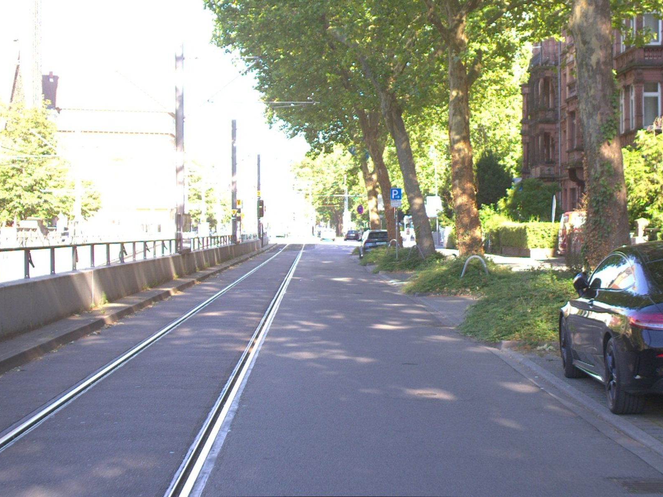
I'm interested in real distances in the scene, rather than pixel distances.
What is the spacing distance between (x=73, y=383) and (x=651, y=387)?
5886mm

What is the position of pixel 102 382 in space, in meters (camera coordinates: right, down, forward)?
(-2.28, 1.32, 14.11)

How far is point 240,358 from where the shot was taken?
16850 millimetres

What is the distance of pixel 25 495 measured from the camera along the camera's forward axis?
8062mm

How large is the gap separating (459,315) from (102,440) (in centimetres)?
1600

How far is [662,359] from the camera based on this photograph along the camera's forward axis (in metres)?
10.8

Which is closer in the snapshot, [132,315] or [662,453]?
[662,453]

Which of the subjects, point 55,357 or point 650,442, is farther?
point 55,357

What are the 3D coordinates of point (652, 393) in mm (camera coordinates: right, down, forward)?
(2474, 1113, 10969)

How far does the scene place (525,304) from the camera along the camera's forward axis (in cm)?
1888

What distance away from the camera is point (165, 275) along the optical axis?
34022mm

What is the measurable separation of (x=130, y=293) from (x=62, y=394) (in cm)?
1487

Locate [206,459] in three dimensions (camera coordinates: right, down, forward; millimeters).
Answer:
(-844, 1421, 9606)

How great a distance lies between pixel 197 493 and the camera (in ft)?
27.1

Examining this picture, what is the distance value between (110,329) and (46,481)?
42.7 feet

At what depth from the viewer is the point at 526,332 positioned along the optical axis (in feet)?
59.0

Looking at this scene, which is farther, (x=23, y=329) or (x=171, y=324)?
(x=171, y=324)

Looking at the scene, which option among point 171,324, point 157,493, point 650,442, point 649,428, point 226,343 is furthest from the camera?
point 171,324

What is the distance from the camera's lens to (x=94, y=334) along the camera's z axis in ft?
65.7

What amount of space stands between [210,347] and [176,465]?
29.5 feet

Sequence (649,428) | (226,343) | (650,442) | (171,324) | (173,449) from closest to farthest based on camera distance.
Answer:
(173,449)
(650,442)
(649,428)
(226,343)
(171,324)

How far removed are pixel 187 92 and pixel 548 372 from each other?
93.8 ft

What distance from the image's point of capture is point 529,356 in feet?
55.5
